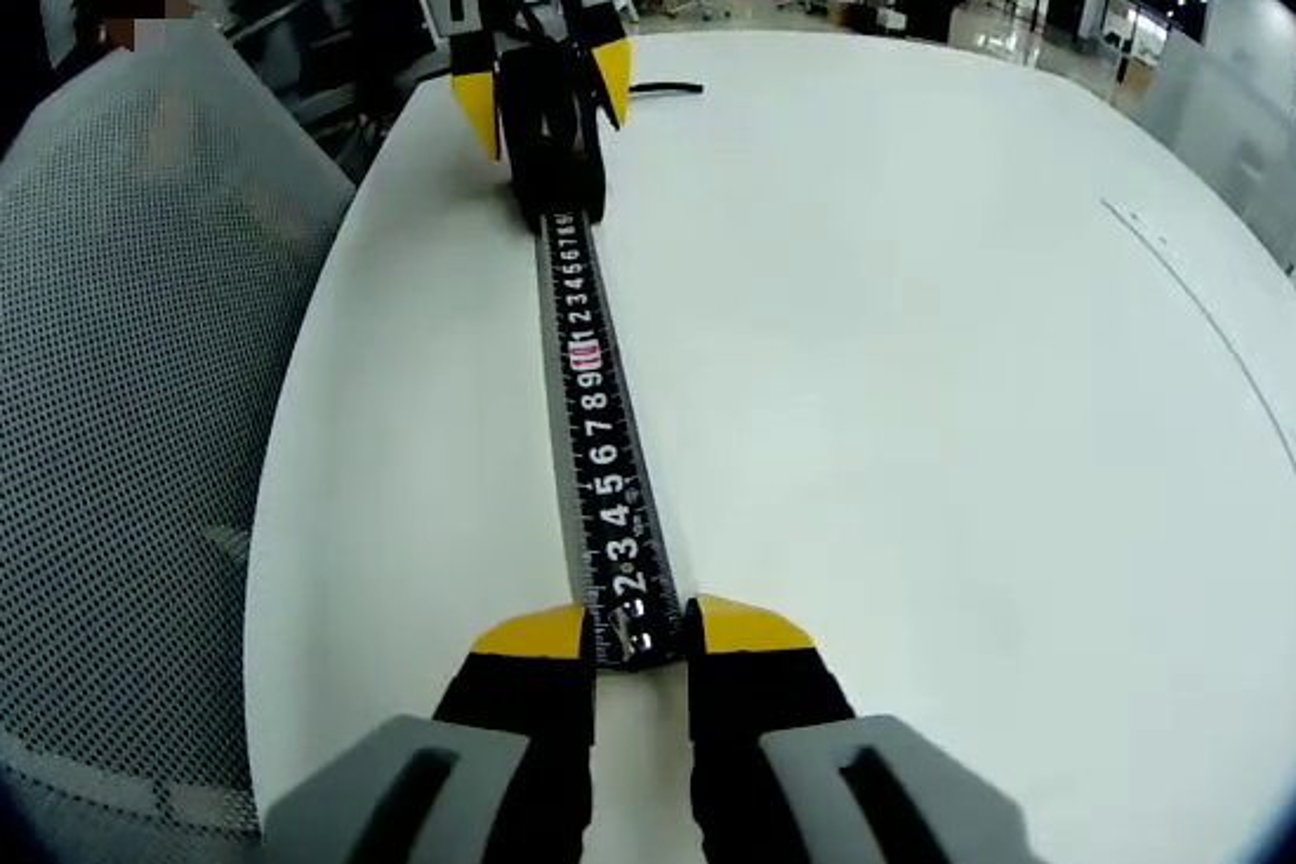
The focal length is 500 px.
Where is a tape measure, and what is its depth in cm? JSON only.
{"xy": [616, 535], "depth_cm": 12.9}
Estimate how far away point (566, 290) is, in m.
0.20
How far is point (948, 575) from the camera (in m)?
0.12
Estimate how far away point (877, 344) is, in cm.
18.5
